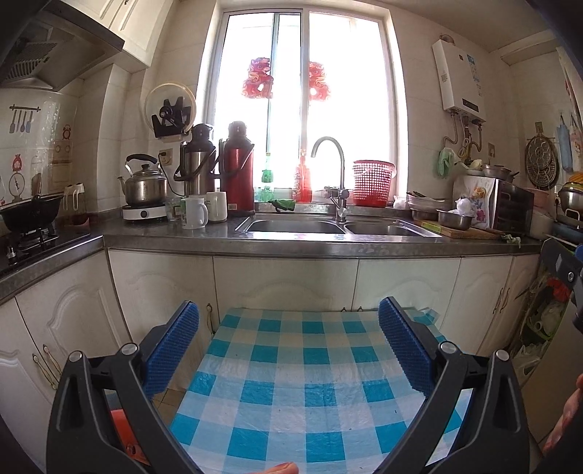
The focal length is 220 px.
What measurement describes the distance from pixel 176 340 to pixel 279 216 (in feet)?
3.04

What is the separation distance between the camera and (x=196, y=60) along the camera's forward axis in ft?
2.85

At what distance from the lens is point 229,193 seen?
90.2 centimetres

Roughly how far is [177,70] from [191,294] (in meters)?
1.19

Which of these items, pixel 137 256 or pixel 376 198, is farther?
pixel 376 198

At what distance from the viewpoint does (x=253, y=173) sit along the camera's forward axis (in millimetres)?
938

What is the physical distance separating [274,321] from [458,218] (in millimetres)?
790

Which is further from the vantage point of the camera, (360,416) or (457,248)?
(457,248)

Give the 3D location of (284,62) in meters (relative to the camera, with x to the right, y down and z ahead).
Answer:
(-0.025, -1.047, 1.030)

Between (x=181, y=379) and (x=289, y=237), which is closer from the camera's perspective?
(x=289, y=237)

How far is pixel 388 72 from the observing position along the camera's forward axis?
3.298 ft

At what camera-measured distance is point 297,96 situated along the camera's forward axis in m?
1.08

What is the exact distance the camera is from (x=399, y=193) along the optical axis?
1.14 metres

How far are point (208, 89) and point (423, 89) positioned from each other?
4.164 feet

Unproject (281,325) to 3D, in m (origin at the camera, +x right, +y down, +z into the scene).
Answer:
(-0.017, 0.226, 0.552)

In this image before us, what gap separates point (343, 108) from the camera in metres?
1.10

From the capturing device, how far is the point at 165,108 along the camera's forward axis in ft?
2.72

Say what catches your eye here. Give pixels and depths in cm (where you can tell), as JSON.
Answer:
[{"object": "dark counter", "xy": [292, 243], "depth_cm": 55.9}, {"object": "kettle", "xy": [144, 186], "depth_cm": 75.6}, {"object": "double sink", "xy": [328, 228]}, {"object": "red basket", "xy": [372, 182], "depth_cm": 100.2}, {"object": "blue-and-white checked cloth", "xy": [302, 383], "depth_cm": 35.5}]
